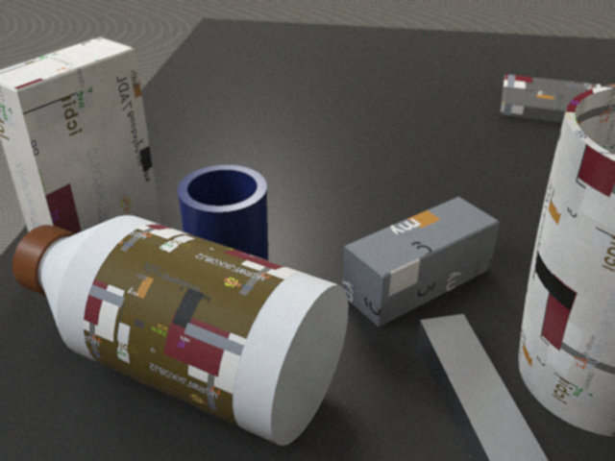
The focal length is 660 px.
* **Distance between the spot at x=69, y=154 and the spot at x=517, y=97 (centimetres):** 33.0
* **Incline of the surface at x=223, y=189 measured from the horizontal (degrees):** 90
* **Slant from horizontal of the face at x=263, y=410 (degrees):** 81
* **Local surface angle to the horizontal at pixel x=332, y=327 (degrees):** 90
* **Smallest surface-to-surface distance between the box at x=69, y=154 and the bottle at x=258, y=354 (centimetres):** 0.6
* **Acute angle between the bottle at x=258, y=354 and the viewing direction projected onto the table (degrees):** 62
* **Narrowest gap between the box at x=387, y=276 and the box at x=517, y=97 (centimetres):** 17.1
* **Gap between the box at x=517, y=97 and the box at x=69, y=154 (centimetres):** 26.6
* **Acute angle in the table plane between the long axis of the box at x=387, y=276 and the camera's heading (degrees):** 55
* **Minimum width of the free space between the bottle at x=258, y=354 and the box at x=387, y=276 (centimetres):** 2.9
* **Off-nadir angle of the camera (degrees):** 54
